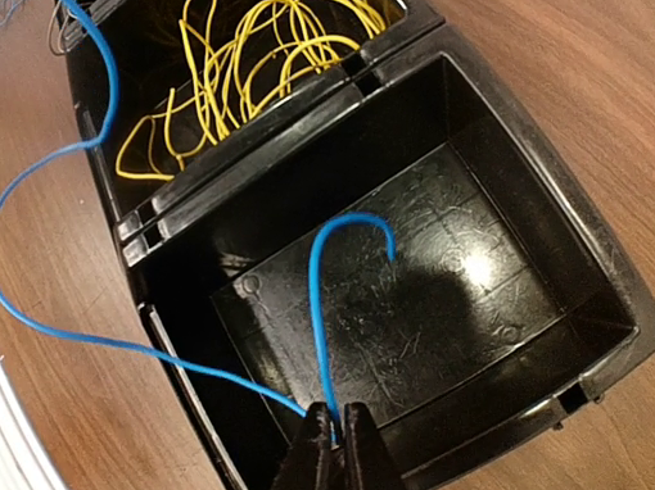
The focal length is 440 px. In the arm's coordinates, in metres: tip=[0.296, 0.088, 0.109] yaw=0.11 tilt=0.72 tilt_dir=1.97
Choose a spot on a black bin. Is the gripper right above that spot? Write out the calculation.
Black bin: at (513, 309)
Going straight down, the gripper lands at: (336, 423)
Offset right in the picture ≈ 0.055 m
Offset up in the picture ≈ 0.023 m
Picture right, in the arm's axes = (cos(yaw), sin(yaw)) = (cos(0.11), sin(0.11)) = (0.994, 0.110)
Picture up, in the arm's axes = (-sin(yaw), cos(yaw)) = (-0.110, 0.994)
Move = offset right × picture right + offset up × picture up = 0.055 × (0.994, 0.110) + 0.023 × (-0.110, 0.994) = (0.052, 0.029) m
New position = tip + move = (0.296, 0.088) + (0.052, 0.029) = (0.348, 0.117) m
Length of the move = √(0.052² + 0.029²) = 0.060 m
Lined up (within 0.02 m)? 0.060 ≥ 0.02, so no
